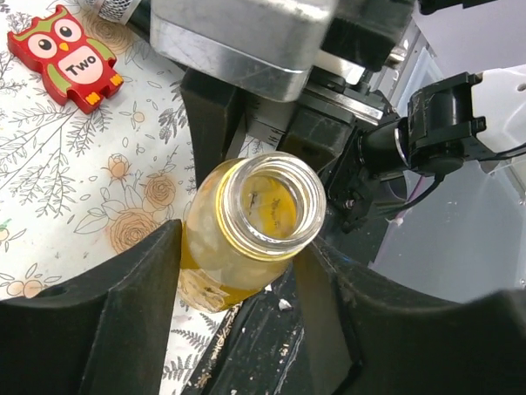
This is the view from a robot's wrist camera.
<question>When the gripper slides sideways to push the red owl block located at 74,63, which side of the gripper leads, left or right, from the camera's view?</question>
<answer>Left.</answer>
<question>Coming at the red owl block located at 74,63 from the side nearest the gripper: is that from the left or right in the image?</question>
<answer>Right.</answer>
